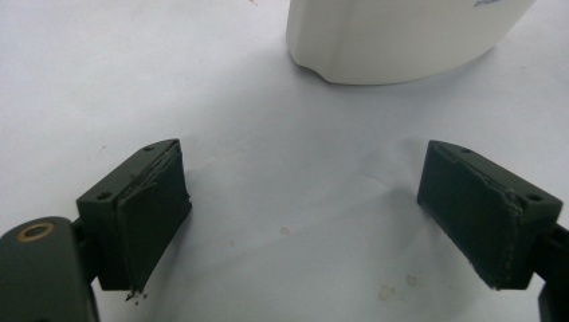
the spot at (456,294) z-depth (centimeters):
9.3
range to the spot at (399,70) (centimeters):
11.8
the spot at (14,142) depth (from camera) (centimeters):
11.1
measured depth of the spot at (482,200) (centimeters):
7.1
